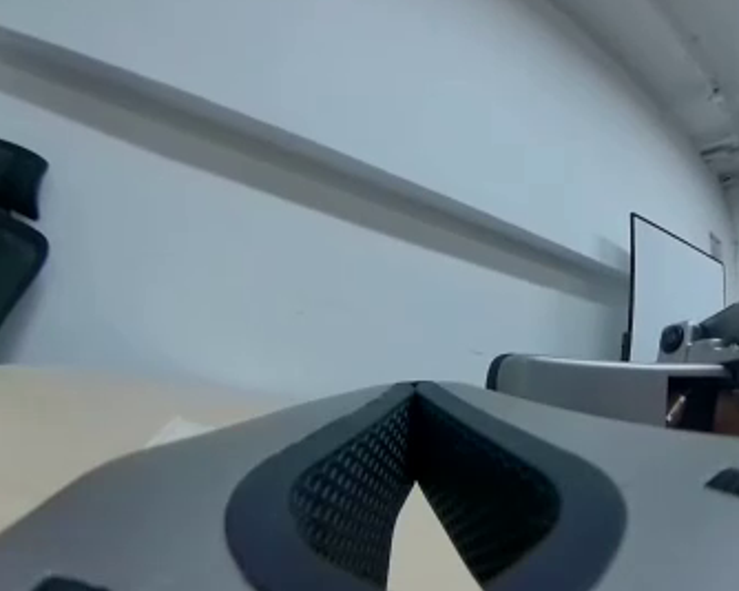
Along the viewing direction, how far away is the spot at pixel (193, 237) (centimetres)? Close to 94.7 cm.
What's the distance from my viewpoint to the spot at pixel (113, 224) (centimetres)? Close to 87.0 cm.
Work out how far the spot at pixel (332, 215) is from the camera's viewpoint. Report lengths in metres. About 1.082 m from the camera.
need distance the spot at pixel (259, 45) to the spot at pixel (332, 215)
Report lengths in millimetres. Roughly 601 mm.
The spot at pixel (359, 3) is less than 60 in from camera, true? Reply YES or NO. YES.
